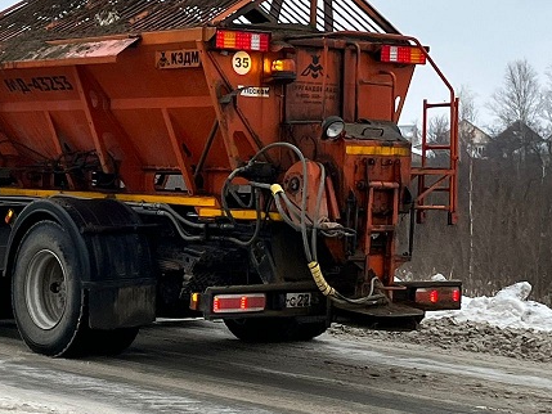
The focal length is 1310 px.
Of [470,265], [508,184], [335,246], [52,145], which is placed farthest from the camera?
[508,184]

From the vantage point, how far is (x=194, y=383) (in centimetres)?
944

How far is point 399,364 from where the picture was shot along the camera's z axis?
10681 millimetres

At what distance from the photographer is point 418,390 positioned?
9376 millimetres

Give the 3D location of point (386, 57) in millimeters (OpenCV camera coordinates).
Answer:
(881, -1193, 10428)

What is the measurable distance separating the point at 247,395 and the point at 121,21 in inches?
141

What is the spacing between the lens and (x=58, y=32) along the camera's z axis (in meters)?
11.5

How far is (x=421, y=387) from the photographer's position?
31.1 ft

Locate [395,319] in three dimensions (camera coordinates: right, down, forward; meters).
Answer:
(0.90, 0.85, 9.86)

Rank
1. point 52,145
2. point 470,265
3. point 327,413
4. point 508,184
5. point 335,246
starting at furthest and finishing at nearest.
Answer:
point 508,184
point 470,265
point 52,145
point 335,246
point 327,413

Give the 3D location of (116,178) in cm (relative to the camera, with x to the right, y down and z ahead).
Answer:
(-138, -25, 1137)

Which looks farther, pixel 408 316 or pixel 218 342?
pixel 218 342

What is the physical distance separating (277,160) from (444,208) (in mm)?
1446

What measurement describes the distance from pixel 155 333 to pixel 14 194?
6.15 ft

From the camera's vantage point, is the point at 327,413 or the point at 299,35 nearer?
the point at 327,413

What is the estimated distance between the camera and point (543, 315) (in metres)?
13.6

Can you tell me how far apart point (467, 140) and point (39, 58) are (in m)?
23.6

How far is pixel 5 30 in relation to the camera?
12489 mm

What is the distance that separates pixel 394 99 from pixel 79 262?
9.28 ft

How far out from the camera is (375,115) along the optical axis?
10361 millimetres

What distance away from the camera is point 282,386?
9416 millimetres

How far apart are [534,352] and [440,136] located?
2.89m
